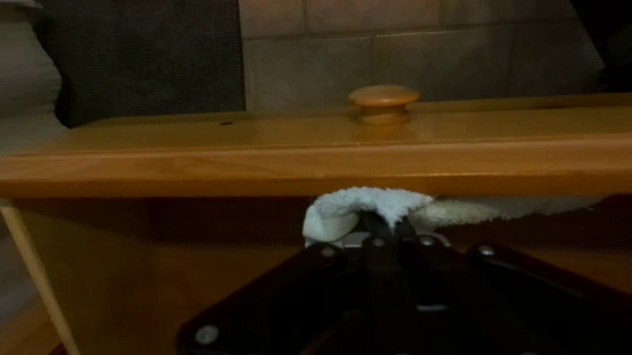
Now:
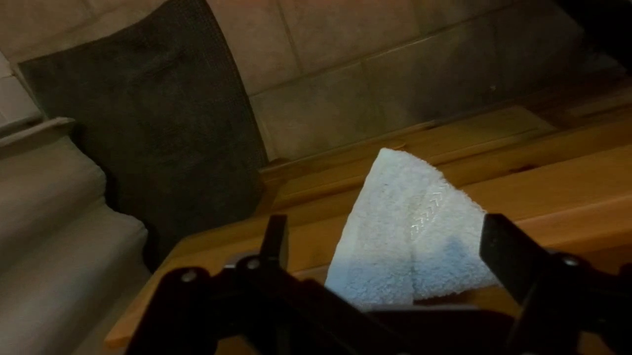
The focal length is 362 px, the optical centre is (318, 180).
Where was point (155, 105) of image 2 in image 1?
[138, 20]
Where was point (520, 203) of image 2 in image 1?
[546, 127]
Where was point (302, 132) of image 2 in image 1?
[289, 95]
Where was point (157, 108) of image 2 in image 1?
[140, 24]
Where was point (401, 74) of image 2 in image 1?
[408, 61]
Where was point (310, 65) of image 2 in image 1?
[317, 24]
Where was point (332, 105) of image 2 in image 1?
[328, 75]
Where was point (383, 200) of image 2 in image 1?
moved
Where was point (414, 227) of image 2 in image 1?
moved
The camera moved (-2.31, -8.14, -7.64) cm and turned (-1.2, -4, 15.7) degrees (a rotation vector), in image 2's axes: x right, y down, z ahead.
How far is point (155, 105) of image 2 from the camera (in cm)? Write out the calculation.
Match in image 1: (138, 20)
Lens distortion: small
Without the rotation = (138, 20) rotated by (1.2, 4, -15.7) degrees = (131, 67)
Shift in y = 67 - 105 = -38 px
Pixels from centre = 67 - 180 = -113 px
Depth = (focal length · move down - pixels from centre · move ahead) / shift = (362 · (-8.14) - (-113) · (-7.64)) / (-38) = (-2946.68 - 863.32) / (-38) = -3810 / (-38) = 100.3 cm
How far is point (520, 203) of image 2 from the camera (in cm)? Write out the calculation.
Match in image 1: (546, 127)
Lens distortion: small
Without the rotation = (546, 127) rotated by (1.2, 4, -15.7) degrees = (558, 50)
Shift in y = 50 - 203 = -153 px
Pixels from centre = 50 - 180 = -130 px
Depth = (focal length · move down - pixels from centre · move ahead) / shift = (362 · (-8.14) - (-130) · (-7.64)) / (-153) = (-2946.68 - 993.2) / (-153) = -3939.88 / (-153) = 25.8 cm
